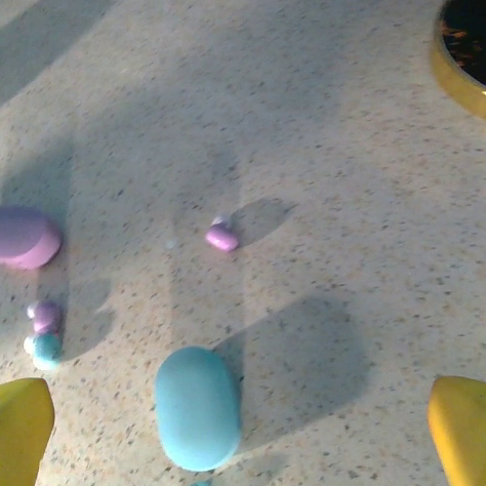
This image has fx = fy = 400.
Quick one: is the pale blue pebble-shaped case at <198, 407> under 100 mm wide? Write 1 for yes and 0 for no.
1

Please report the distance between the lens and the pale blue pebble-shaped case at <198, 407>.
195 mm

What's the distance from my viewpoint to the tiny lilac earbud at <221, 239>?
251 mm

